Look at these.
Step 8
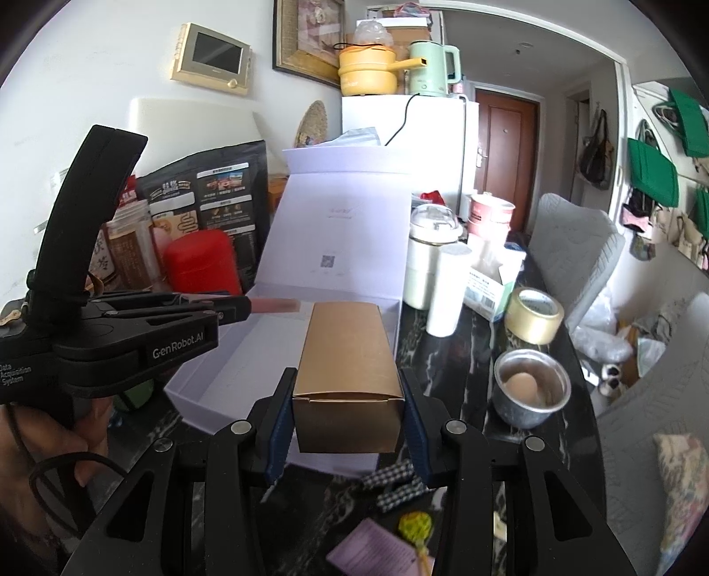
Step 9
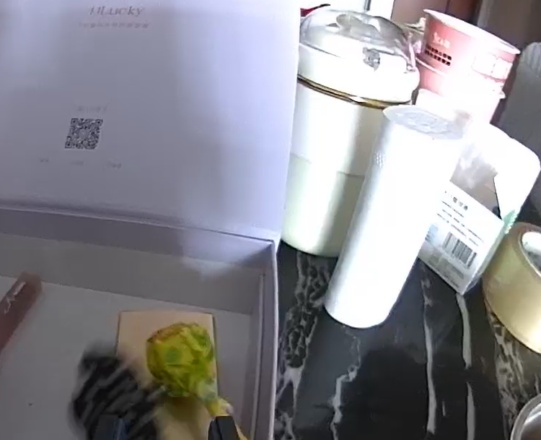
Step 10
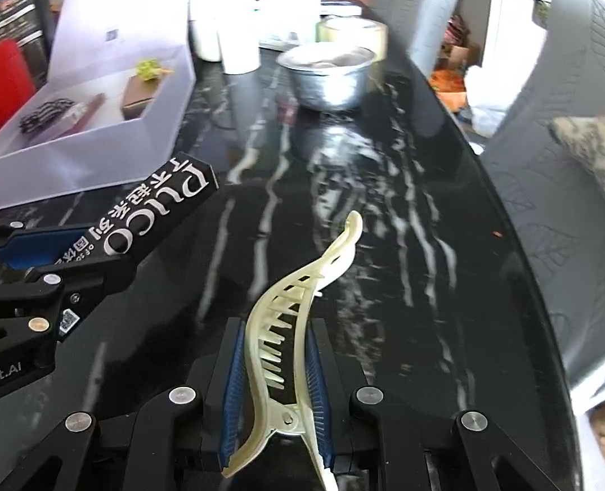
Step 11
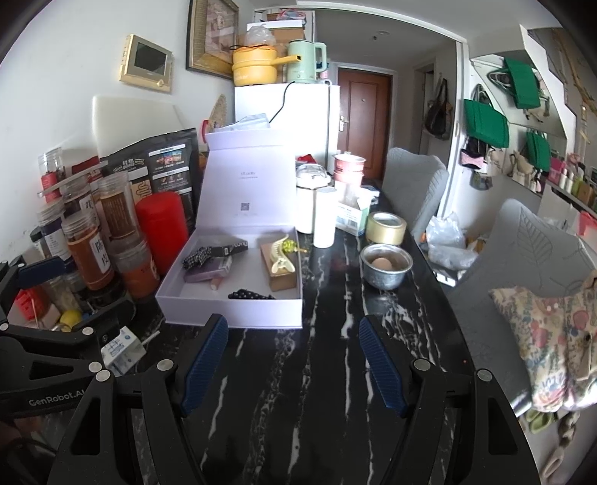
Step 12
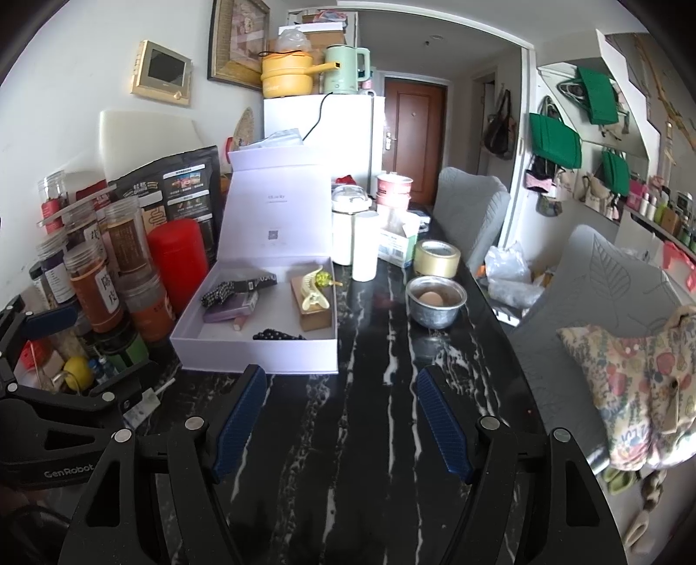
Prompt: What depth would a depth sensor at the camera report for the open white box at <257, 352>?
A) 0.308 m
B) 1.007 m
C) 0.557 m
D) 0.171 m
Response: A

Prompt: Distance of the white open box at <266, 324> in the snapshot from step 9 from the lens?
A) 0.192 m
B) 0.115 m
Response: A

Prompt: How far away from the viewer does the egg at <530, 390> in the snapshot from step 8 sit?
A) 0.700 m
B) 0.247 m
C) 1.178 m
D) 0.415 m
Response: B

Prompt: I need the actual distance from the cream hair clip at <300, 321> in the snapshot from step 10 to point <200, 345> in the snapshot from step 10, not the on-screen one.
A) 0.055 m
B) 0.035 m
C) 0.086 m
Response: C

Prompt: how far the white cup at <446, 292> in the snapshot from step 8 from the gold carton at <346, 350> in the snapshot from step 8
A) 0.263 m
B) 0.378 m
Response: A

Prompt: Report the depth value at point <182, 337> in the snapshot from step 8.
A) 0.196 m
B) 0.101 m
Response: B

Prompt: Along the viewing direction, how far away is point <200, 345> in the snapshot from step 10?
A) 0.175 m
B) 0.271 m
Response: A

